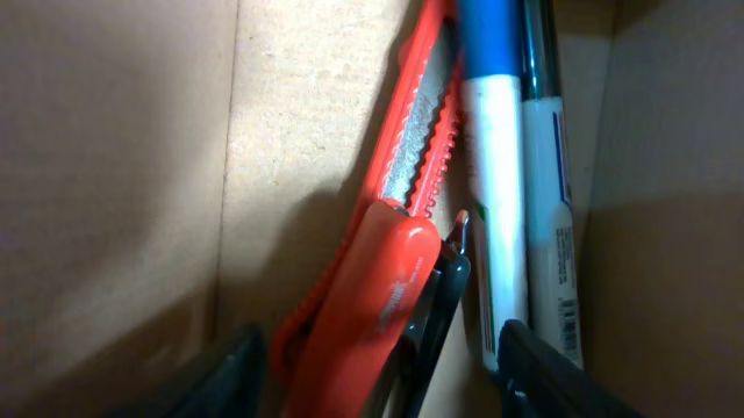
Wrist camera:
Along the gripper's pointing direction, the blue-capped whiteboard marker seen at column 489, row 16 lies ahead of the fingertips by 6 centimetres.
The up/down move of the end effector in its own frame that lines it up with the blue-capped whiteboard marker seen at column 489, row 16 is 7 centimetres up.
The arm's lateral step to align the jaws with the blue-capped whiteboard marker seen at column 489, row 16 is 4 centimetres right.
